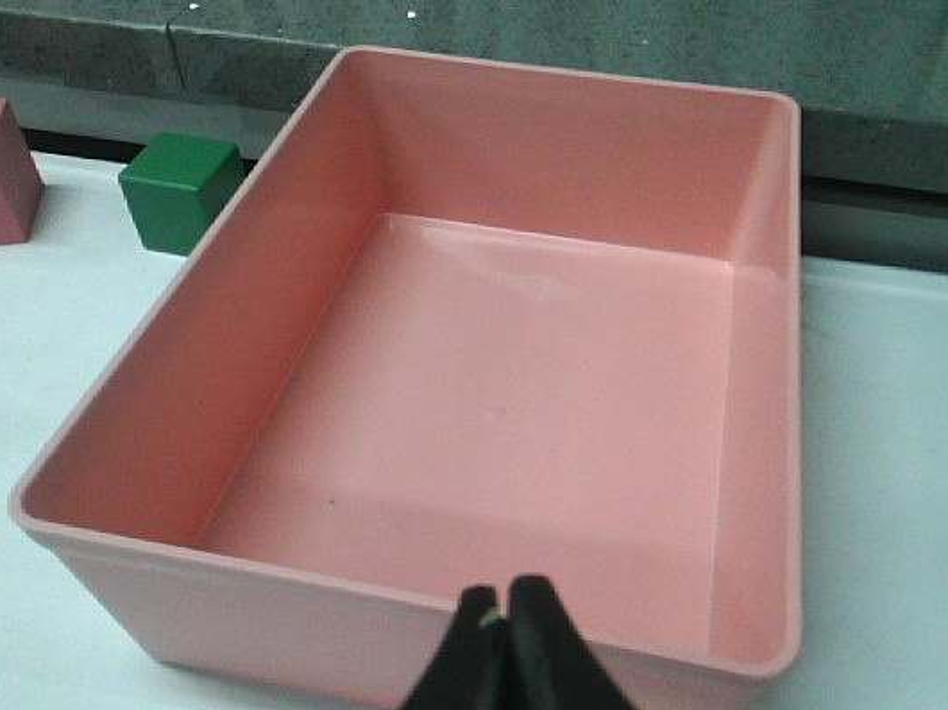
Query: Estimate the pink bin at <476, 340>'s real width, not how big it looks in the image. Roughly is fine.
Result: 237 mm.
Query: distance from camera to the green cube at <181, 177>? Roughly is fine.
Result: 480 mm.
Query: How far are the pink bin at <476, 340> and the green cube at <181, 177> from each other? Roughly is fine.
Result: 184 mm.
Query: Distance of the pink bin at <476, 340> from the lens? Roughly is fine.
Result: 466 mm.
